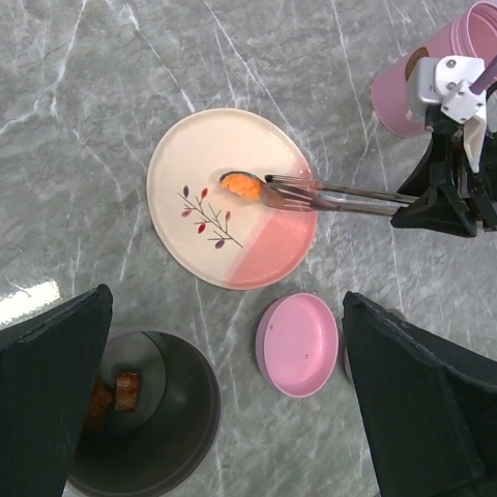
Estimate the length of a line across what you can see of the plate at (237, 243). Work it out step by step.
True span ≈ 20.8 cm
Edge pixels: (219, 109), (242, 289)
Span in the image = sqrt((242 - 219)^2 + (289 - 109)^2) = 181 px
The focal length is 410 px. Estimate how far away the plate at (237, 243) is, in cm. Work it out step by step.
Depth = focal length * true span / span in the image = 410 * 20.8 / 181 = 47.1 cm
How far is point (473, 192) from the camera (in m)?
0.307
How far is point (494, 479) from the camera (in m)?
0.063
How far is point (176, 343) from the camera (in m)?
0.312
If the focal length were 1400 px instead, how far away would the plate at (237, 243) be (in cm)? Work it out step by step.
Depth = focal length * true span / span in the image = 1400 * 20.8 / 181 = 160.9 cm
